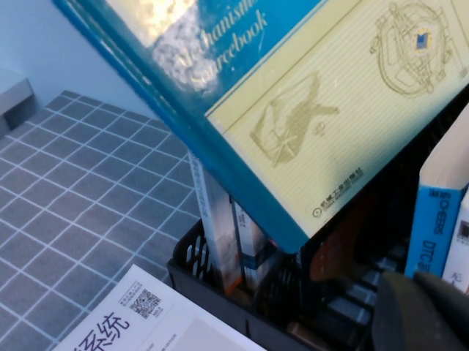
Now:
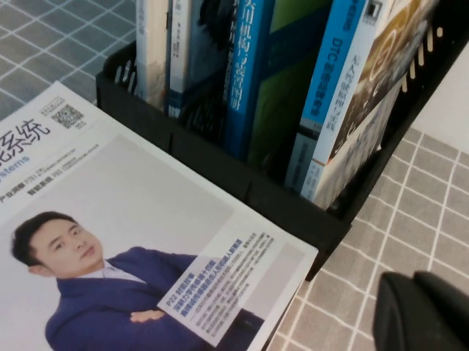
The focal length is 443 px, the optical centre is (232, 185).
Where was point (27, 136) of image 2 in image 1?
[108, 334]
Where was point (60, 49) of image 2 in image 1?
[140, 211]
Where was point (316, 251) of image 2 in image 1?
out of view
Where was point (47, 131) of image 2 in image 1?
[127, 325]
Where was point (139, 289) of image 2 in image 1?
out of view
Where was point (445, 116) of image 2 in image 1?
out of view
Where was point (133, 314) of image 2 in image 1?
out of view
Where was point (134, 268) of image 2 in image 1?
out of view
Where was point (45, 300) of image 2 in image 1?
out of view
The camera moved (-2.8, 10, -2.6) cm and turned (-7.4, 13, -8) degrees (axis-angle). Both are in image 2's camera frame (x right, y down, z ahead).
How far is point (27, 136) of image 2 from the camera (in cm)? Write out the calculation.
Match in image 1: (108, 334)
Lens distortion: small
Without the rotation = (108, 334) rotated by (7.4, -13, 8) degrees = (-21, 257)
Disparity in y = 257 - 136 = 121 px
Pixels from centre = 257 - 185 = 72 px
Depth = (focal length * move down - pixels from centre * move ahead) / disparity = (443 * 10 - 72 * (-2.6)) / 121 = (4430 - (-187.2)) / 121 = 4617.2 / 121 = 38.2 cm
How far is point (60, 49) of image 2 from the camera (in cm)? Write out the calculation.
Match in image 1: (140, 211)
Lens distortion: small
Without the rotation = (140, 211) rotated by (7.4, -13, 8) degrees = (29, 132)
Disparity in y = 132 - 49 = 83 px
Pixels from centre = 132 - 185 = -53 px
Depth = (focal length * move down - pixels from centre * move ahead) / disparity = (443 * 10 - (-53) * (-2.6)) / 83 = (4430 - 137.8) / 83 = 4292.2 / 83 = 51.7 cm
